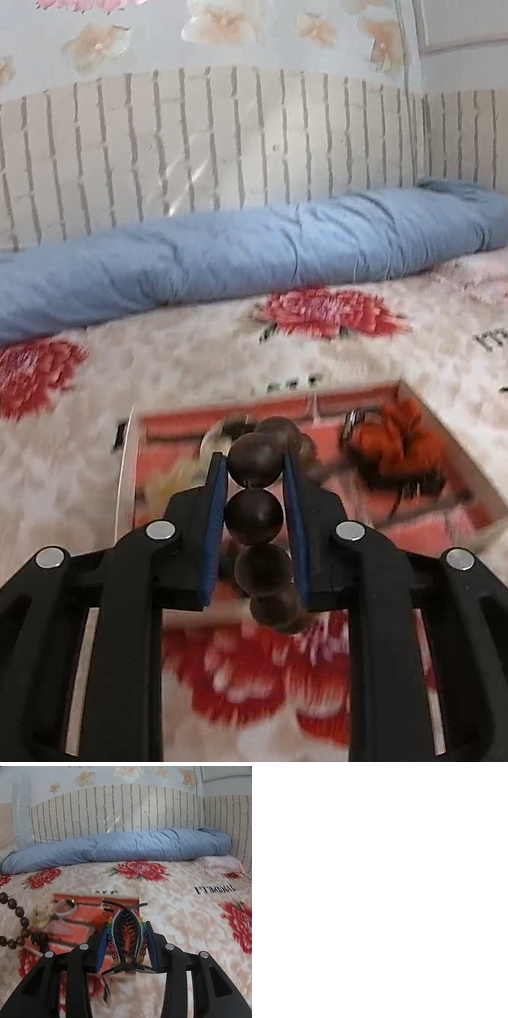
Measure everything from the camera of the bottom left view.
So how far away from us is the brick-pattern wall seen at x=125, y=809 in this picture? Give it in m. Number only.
0.898
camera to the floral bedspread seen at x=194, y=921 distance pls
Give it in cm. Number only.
29.6
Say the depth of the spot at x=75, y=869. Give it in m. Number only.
0.643
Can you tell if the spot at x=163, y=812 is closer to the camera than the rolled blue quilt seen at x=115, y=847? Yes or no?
no
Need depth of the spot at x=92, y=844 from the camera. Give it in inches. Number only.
27.8
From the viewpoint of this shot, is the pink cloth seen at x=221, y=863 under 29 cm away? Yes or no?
no
